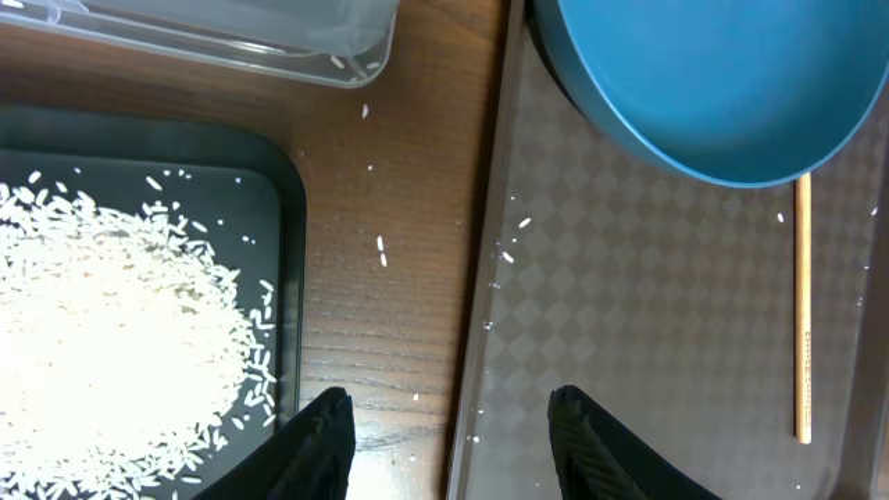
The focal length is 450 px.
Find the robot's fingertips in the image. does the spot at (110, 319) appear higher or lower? In the image, the spot at (110, 319) appears higher than the robot's fingertips.
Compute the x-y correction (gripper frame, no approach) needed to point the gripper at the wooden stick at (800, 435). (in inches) You'd move 9.0 inches to the right and 6.3 inches down.
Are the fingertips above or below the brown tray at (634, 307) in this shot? The fingertips appear below the brown tray at (634, 307) in the shot.
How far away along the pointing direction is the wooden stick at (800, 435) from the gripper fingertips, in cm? Looks like 13.5 centimetres.
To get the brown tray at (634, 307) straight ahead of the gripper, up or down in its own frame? To aim directly at the brown tray at (634, 307), the end effector must shift, in its own frame, down.
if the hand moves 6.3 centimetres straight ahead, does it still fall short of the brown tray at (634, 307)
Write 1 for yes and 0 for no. 1
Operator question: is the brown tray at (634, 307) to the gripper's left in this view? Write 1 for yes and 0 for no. 0
